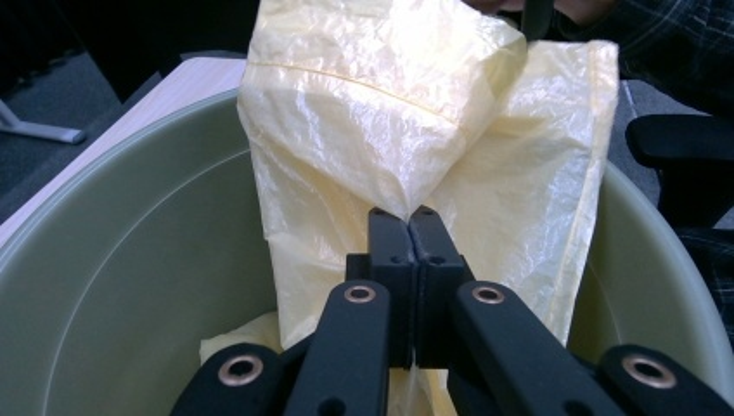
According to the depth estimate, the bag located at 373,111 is 11 centimetres from the camera.
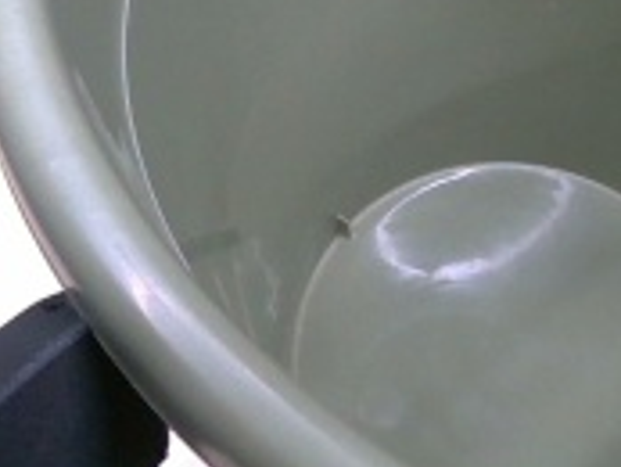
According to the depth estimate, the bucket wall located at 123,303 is 7 centimetres from the camera.
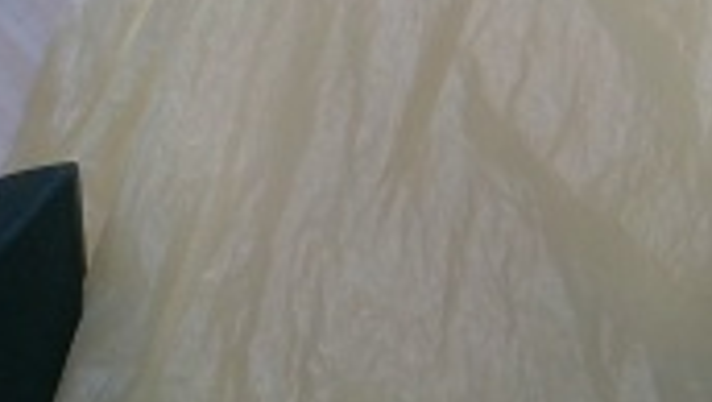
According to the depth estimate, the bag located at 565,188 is 10 centimetres from the camera.
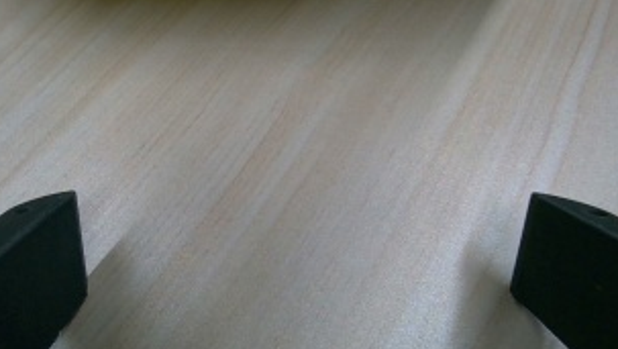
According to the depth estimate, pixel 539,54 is 14 centimetres from the camera.
